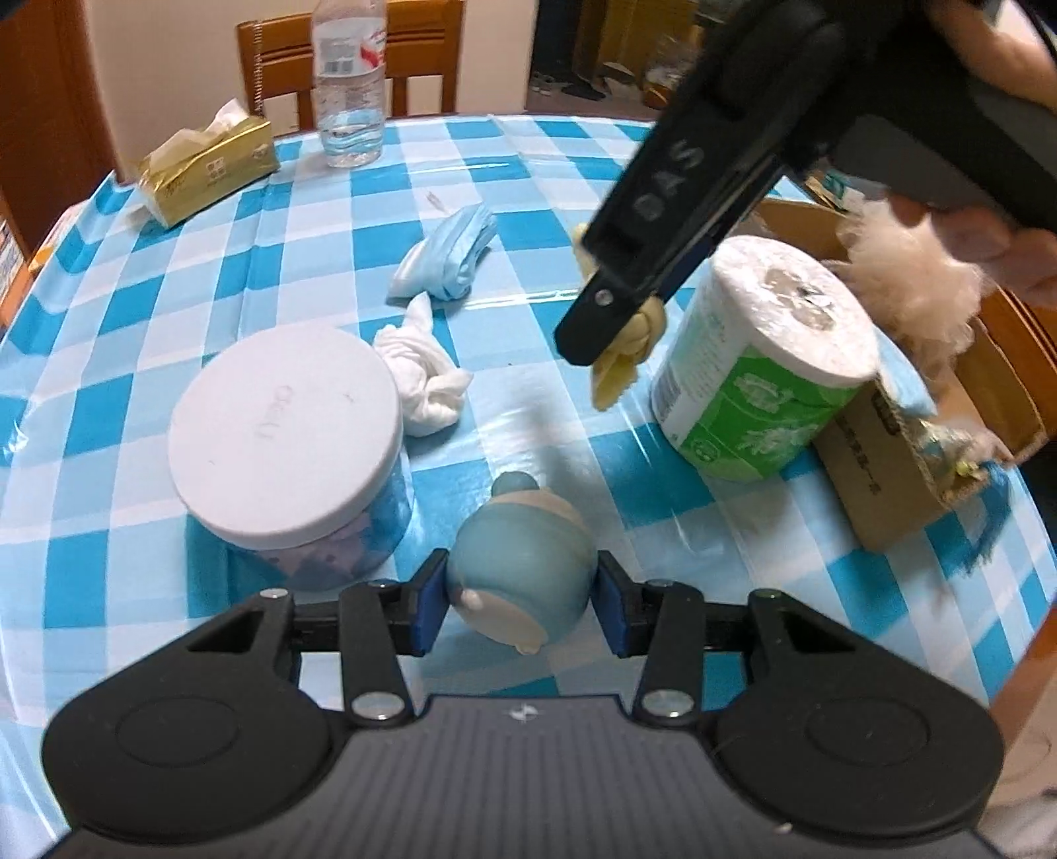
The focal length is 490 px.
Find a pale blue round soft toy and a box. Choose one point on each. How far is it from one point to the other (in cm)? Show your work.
Pale blue round soft toy: pixel (522, 561), depth ≈ 12.2 cm
Box: pixel (882, 481), depth ≈ 22.2 cm
Offset across the image ≈ 20.2 cm
Depth offset = 22.2 - 12.2 = 10.0 cm
Total distance = √(offset across the image² + depth offset²) = √(20.2² + 10.0²) = 22.5 cm
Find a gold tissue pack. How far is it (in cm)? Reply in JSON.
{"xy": [196, 168], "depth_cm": 32.6}
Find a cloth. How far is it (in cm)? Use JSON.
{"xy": [431, 386], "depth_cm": 24.5}
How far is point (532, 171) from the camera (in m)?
0.432
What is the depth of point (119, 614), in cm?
17.7
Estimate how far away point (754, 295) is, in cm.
19.9
